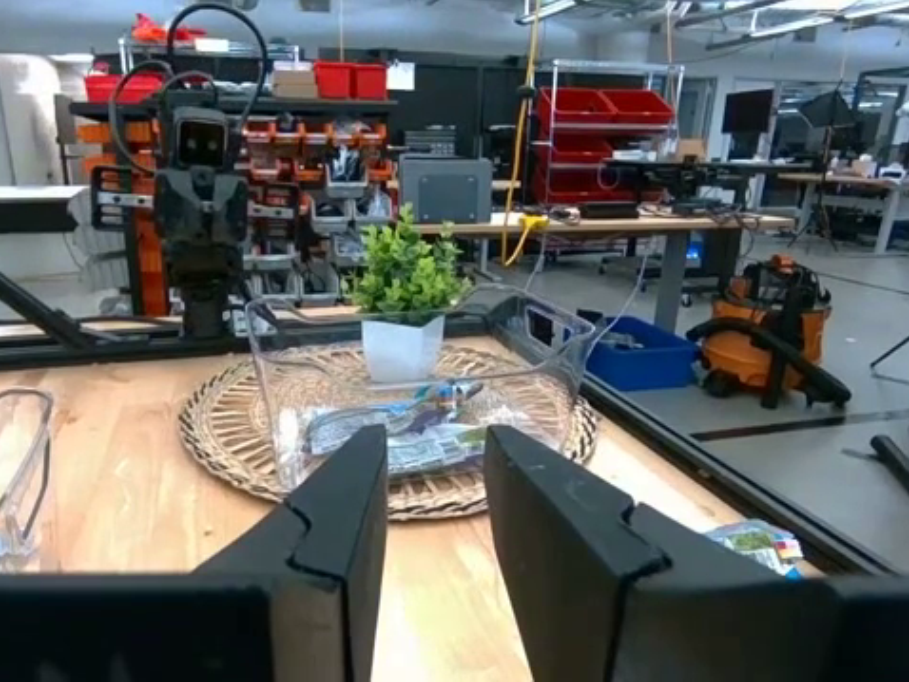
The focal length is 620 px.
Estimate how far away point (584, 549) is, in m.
0.067
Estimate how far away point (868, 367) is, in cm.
327.1
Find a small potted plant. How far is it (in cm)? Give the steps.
Pixel: (409, 284)
Edge pixels: (357, 303), (466, 280)
Span in the image = √((466 − 357)² + (303 − 280)²) = 111 px
Actual span ≈ 11.4 cm
Distance = focal length × actual span / span in the image = 620 × 11.4 / 111 = 63.7 cm
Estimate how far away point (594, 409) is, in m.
0.588
